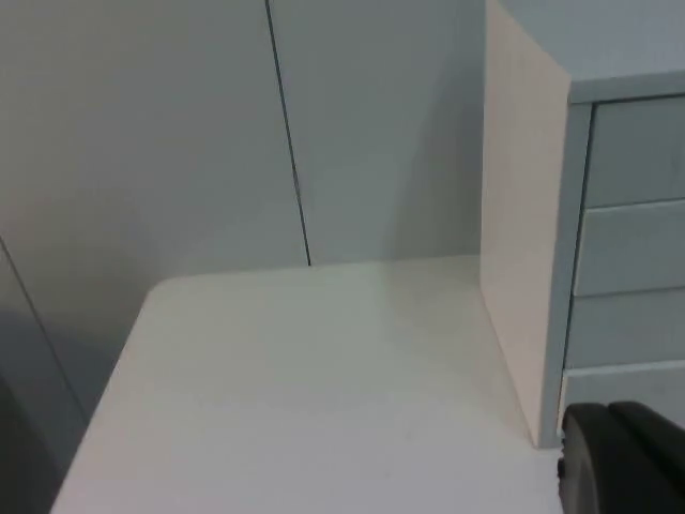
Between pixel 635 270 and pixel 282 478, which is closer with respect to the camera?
pixel 635 270

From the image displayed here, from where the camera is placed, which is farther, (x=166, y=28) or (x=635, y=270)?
(x=166, y=28)

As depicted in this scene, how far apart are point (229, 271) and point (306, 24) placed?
13.46 inches

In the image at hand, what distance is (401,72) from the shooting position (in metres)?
0.74

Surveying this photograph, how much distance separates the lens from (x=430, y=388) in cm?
67.4

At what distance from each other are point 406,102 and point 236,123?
20.0 centimetres

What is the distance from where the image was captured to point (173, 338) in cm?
78.1

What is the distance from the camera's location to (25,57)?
28.55 inches

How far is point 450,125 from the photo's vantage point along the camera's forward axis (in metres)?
0.78

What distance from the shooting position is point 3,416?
3.367ft

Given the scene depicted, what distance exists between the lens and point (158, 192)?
818 millimetres

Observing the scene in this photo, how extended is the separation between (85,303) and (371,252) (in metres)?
0.40

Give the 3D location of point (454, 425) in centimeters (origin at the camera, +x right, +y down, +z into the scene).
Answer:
(10.3, 15.0, 62.9)

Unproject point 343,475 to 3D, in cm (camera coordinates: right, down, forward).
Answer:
(-0.3, 18.6, 59.1)

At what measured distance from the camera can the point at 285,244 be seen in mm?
867

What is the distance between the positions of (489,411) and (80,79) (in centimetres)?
56.7

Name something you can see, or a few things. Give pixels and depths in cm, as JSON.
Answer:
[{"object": "grey partition wall", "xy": [215, 129], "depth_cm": 77.3}]

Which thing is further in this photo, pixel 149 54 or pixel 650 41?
pixel 149 54
